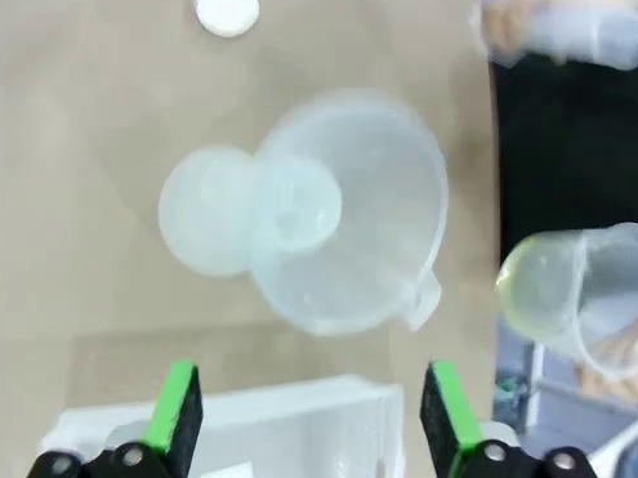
dist the point at x=116, y=133 to the point at x=191, y=264 (millimeters) ... 123
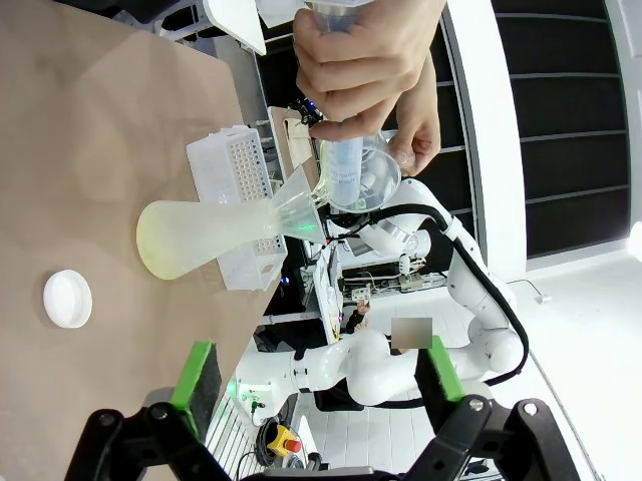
dist the point at x=398, y=288 to the point at x=594, y=384 (millimeters) ... 2898
